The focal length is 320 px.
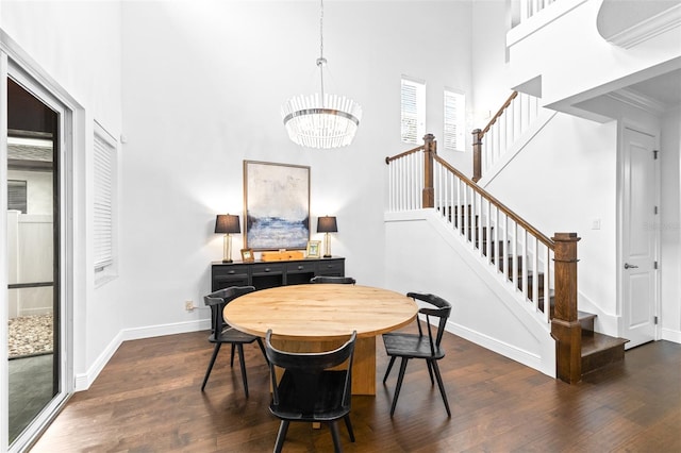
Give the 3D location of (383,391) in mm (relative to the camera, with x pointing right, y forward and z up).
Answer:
(351, 2623, -1347)

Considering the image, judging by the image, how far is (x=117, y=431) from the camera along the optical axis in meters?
2.13

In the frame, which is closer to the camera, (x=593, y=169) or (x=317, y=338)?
(x=317, y=338)

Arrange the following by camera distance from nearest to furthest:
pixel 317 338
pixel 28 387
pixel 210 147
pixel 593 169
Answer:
pixel 317 338, pixel 28 387, pixel 593 169, pixel 210 147

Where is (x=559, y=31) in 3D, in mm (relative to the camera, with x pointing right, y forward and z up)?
(1891, 2785, 1688)

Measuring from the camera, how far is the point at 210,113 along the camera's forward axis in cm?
437

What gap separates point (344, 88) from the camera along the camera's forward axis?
5301mm

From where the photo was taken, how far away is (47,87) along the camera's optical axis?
2268 millimetres

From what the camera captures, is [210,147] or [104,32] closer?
[104,32]

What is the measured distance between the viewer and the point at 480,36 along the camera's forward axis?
255 inches

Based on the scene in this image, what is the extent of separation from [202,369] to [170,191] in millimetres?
2268

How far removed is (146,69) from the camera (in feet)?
13.2

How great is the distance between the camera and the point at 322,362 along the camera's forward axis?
1531mm

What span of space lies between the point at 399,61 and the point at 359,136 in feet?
5.68

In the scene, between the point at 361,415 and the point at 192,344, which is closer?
the point at 361,415

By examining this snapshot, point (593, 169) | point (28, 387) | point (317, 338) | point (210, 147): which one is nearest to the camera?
point (317, 338)

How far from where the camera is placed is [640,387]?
8.84ft

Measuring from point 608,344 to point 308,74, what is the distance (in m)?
5.06

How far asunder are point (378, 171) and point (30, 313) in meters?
4.56

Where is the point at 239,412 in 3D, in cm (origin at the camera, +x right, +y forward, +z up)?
(-73, 234, -135)

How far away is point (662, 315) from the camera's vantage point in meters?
3.82

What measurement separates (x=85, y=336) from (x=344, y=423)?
2.27 meters

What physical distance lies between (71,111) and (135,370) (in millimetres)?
2365
